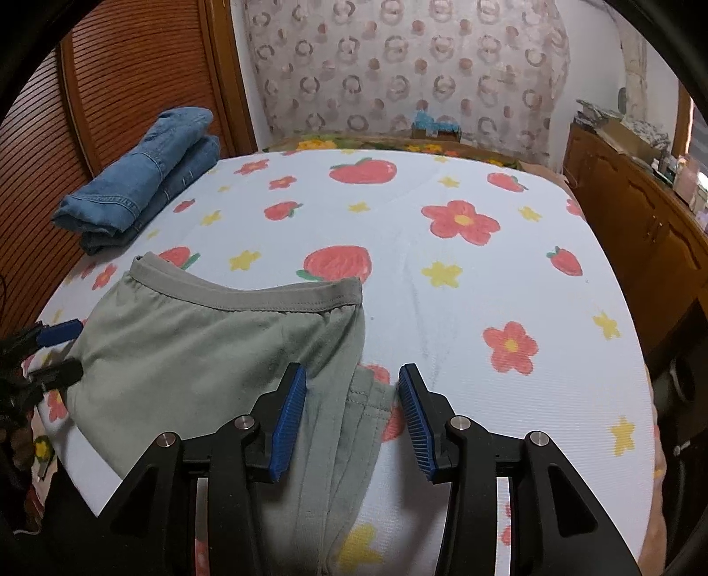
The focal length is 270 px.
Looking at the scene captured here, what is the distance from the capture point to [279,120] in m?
1.809

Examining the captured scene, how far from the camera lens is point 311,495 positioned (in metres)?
0.091

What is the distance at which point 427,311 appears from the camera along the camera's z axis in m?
0.160

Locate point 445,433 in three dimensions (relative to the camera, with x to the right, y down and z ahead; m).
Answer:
(0.030, 0.040, 0.075)

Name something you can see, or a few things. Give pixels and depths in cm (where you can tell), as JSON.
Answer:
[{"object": "patterned curtain", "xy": [407, 62]}, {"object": "floral sheet", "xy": [465, 288], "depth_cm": 17.1}]

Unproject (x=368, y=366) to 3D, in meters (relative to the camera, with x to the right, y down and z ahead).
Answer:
(0.010, 0.032, 0.139)

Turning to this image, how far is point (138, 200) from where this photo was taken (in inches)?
9.83

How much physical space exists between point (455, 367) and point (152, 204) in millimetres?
393

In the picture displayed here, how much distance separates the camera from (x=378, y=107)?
1.573 m

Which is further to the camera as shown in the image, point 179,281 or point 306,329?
point 179,281

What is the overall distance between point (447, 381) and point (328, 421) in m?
0.062

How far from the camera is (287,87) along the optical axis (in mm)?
1568

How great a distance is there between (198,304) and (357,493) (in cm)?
13.9

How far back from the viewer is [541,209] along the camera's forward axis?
0.236 metres

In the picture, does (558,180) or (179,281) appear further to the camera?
(558,180)

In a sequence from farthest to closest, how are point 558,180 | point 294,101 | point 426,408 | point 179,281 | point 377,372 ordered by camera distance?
point 294,101 > point 558,180 > point 179,281 > point 377,372 > point 426,408

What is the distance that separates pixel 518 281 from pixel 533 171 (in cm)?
120.4

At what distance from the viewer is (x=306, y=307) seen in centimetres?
14.9
